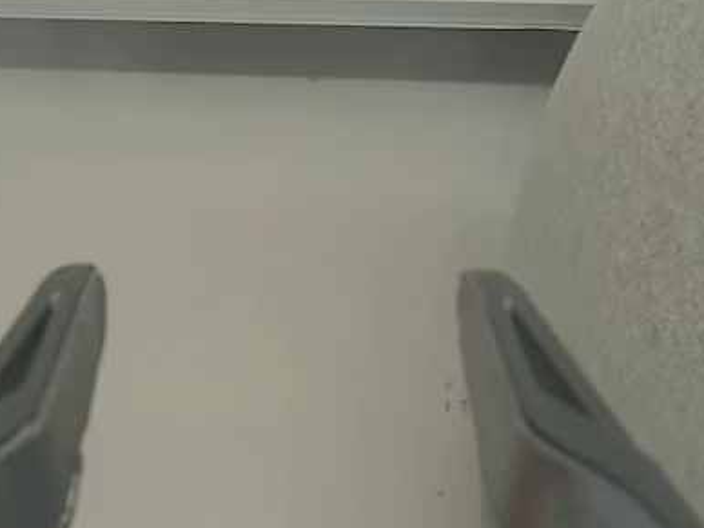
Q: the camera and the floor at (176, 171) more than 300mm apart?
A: yes
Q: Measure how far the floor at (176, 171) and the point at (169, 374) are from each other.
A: around 156mm
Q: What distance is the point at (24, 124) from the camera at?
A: around 603mm
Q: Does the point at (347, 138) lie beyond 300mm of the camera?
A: yes
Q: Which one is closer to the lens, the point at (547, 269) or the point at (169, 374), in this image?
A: the point at (547, 269)
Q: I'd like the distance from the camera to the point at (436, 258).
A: around 539mm
